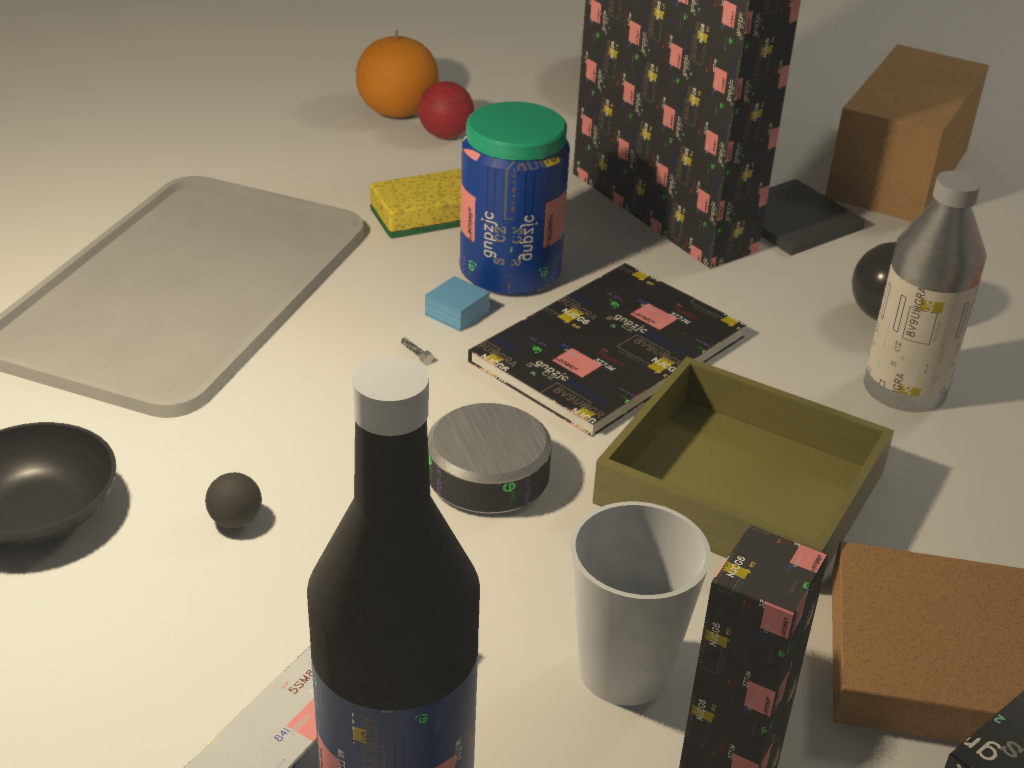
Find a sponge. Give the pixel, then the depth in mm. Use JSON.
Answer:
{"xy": [417, 203], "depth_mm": 1203}

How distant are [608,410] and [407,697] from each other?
439 millimetres

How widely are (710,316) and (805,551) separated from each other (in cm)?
48.4

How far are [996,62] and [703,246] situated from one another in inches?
23.83

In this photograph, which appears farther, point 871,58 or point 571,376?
point 871,58

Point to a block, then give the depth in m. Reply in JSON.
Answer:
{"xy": [457, 303], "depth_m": 1.091}

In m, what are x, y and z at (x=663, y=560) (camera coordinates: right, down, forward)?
(0.088, 0.103, 0.798)

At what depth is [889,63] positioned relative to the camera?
4.350ft

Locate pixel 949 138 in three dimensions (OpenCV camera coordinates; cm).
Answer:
(40.0, -22.4, 125.5)

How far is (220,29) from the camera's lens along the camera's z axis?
1.56 m

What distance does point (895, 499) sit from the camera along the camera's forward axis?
95.0 centimetres

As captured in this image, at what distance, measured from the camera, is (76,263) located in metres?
1.14

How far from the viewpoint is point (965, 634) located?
0.81 metres

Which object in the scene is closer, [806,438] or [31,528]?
[31,528]

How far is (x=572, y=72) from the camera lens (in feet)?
4.93

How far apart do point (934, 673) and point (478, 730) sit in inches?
10.32

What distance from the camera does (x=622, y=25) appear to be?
117.9cm

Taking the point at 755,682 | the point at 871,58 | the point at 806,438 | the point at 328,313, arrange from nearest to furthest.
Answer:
the point at 755,682
the point at 806,438
the point at 328,313
the point at 871,58

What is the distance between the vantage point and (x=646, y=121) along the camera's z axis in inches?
46.99
